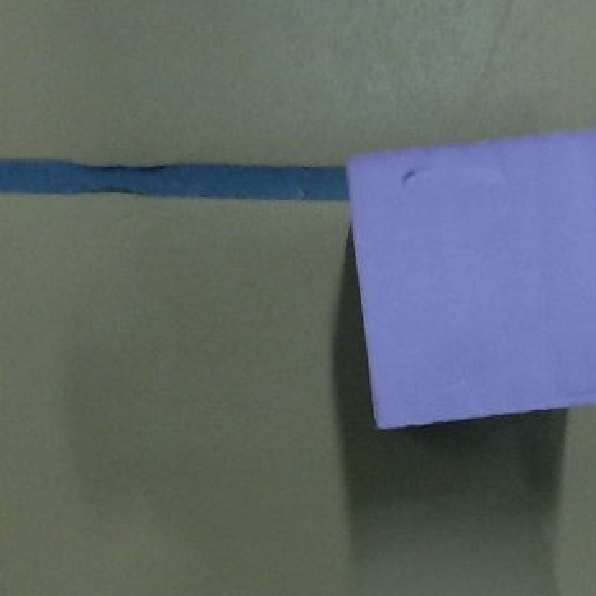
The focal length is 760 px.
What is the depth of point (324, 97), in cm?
24.6
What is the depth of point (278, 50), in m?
0.245
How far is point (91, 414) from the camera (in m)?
0.240
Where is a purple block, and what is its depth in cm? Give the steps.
Position in the image: (496, 260)
Endpoints: (482, 143), (510, 412)
Apparent size = √((510 - 482)² + (412 - 143)²) = 270 px
Physical size ≈ 6.8 cm
Distance = focal length · physical size / apparent size = 760 · 6.8 / 270 = 19.1 cm
